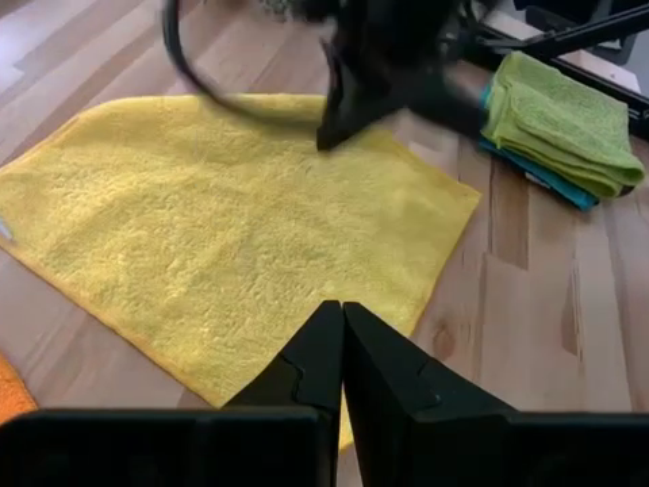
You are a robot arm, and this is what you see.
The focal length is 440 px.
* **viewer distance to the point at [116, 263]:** 28.2 centimeters.
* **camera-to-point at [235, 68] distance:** 42.7 centimeters.
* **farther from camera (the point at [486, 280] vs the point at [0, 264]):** The point at [486, 280].
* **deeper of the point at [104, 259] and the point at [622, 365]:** The point at [622, 365].
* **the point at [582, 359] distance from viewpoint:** 35.0 centimeters.
